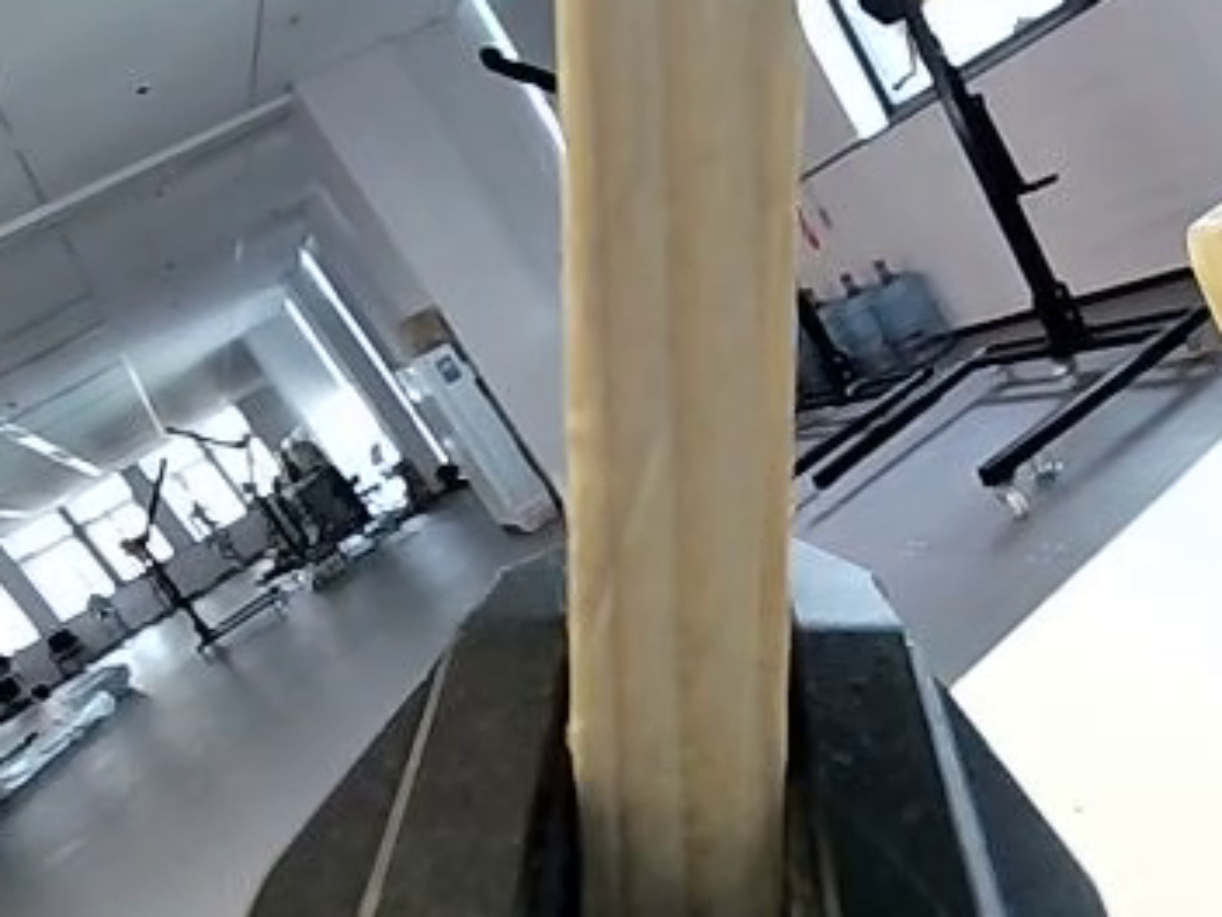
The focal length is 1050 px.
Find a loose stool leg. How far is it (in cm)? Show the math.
Pixel: (678, 85)
Edge pixels: (564, 399), (789, 399)
Apparent size = 789 − 564 = 225 px
Real size ≈ 1.3 cm
Distance = focal length × real size / apparent size = 1050 × 1.3 / 225 = 6.1 cm
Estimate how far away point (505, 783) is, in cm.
6.1
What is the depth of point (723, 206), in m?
0.059
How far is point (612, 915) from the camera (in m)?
0.063
